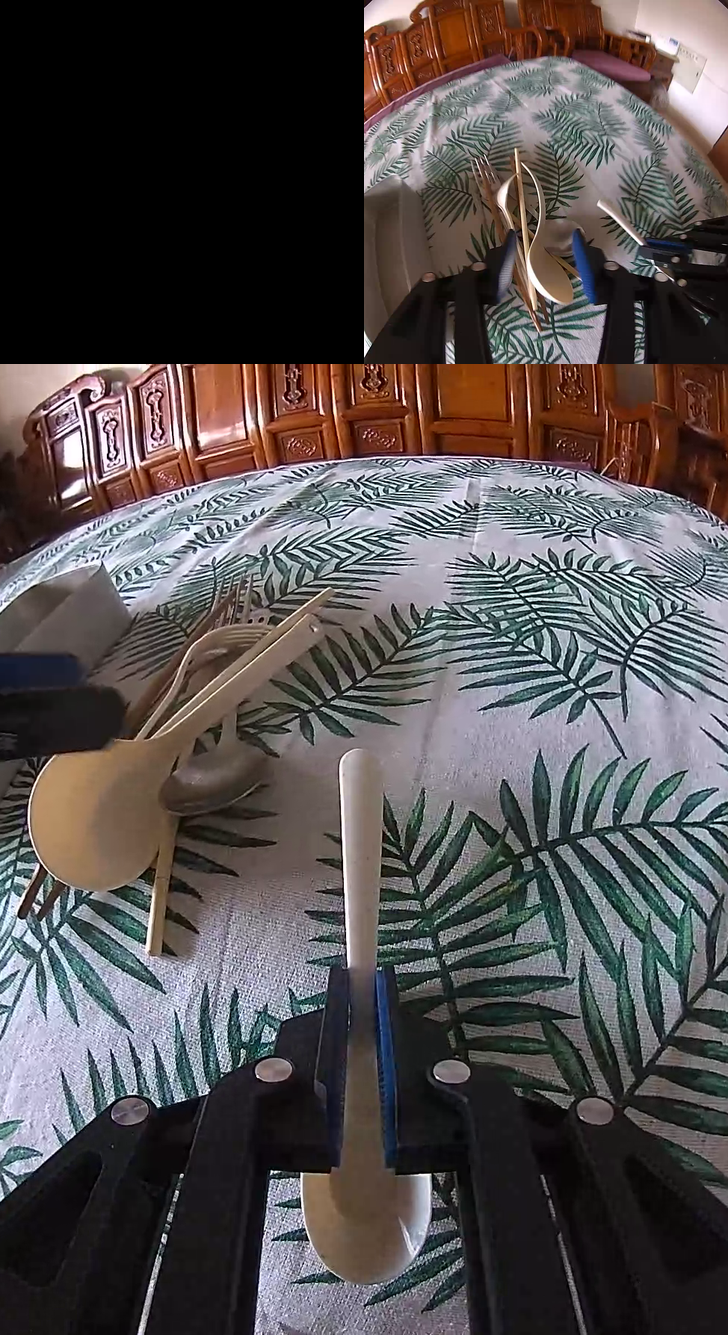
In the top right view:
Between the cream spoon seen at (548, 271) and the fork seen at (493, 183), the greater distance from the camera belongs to the fork.
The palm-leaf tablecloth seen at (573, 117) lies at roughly 0.298 m from the camera.
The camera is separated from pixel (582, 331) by 0.120 m.
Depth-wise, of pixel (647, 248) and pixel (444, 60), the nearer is pixel (647, 248).
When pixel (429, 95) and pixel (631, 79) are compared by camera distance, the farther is pixel (631, 79).
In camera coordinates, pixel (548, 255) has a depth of 0.160 m.
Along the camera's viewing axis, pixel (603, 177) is 0.225 m out.
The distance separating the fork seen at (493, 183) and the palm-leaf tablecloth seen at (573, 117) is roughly 0.187 m.
